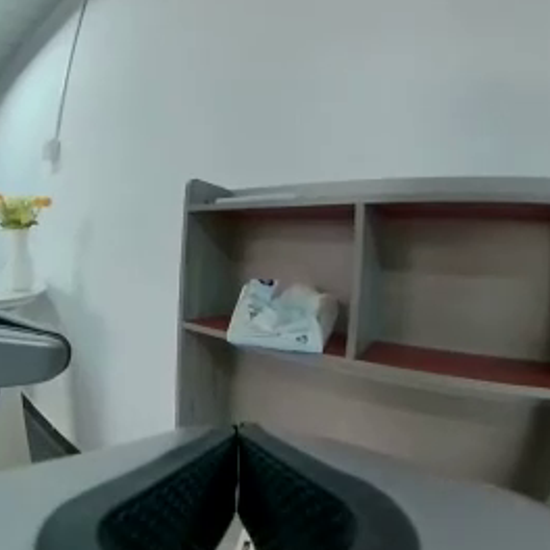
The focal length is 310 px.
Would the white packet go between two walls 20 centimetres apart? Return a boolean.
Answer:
true
